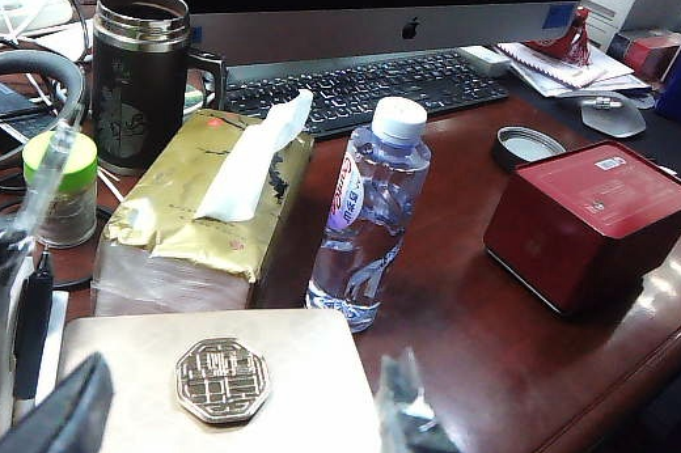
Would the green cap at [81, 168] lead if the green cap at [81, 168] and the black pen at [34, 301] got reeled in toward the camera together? no
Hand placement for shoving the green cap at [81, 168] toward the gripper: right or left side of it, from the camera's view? left
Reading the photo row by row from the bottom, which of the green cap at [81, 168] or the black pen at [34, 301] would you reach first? the black pen
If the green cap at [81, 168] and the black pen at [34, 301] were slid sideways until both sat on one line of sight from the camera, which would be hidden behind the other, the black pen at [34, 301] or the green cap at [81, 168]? the green cap
